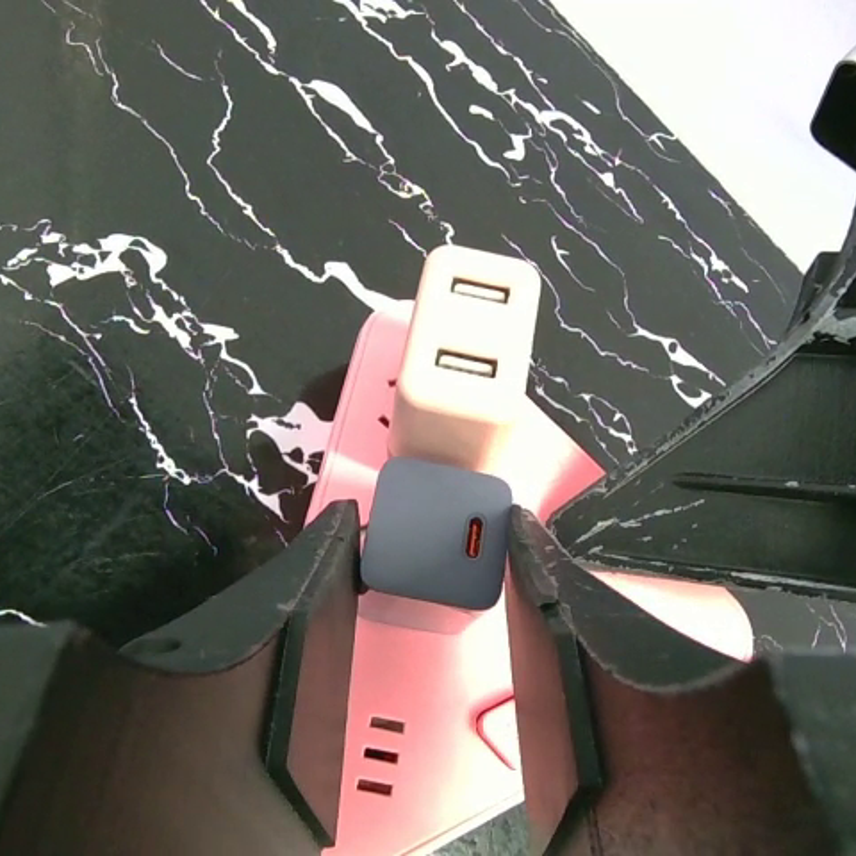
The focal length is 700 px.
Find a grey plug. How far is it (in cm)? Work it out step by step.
Pixel: (439, 528)
Endpoints: (425, 600), (452, 465)
Apparent span = √((452 - 425)² + (600 - 465)²) = 138 px
Actual span ≈ 2.8 cm
Depth = focal length × actual span / apparent span = 700 × 2.8 / 138 = 14.2 cm
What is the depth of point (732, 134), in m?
0.37
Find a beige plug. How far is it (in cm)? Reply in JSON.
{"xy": [468, 350], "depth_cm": 14.1}
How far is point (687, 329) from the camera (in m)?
0.31
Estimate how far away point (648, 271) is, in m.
0.31
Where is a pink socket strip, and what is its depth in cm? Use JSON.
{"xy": [448, 769], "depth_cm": 15.1}
